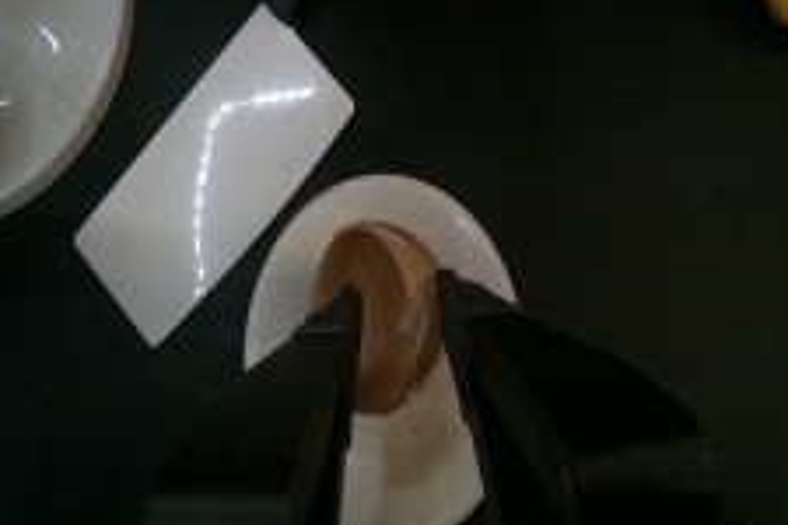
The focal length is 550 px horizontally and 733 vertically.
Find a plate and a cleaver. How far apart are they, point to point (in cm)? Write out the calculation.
Plate: pixel (411, 470), depth ~ 20.9 cm
Cleaver: pixel (264, 113), depth ~ 24.4 cm
Difference in the image plane ~ 12.5 cm
Depth difference = 24.4 - 20.9 = 3.5 cm
Straight-line distance = sqrt(difference in the image plane**2 + depth difference**2) = sqrt(12.5**2 + 3.5**2) = 13.0 cm
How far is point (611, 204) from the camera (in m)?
0.246
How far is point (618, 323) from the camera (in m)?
0.237
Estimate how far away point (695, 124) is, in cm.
25.6
